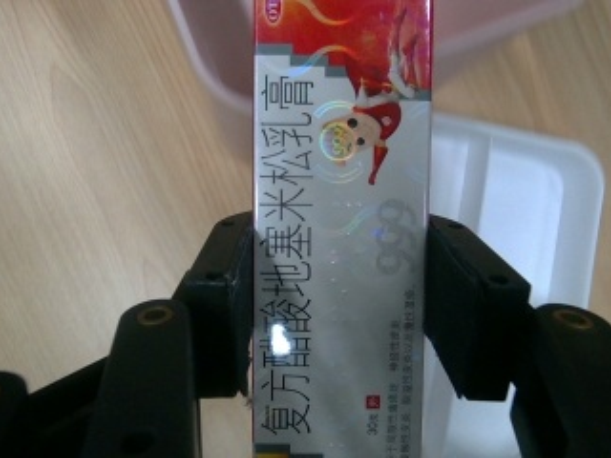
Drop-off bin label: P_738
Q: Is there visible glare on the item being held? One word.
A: Yes
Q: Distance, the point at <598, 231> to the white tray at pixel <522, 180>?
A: approx 0.070 m
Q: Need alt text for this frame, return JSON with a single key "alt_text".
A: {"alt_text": "A black gripper holding a red and silver box with Chinese text above a wooden surface with plastic containers"}
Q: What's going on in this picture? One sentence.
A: A black two-jaw gripper is holding a printed box with Chinese characters over a wood-grain surface, with a pink container and a white tray behind it.
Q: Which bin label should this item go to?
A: It should go to the bin labelled P_738.
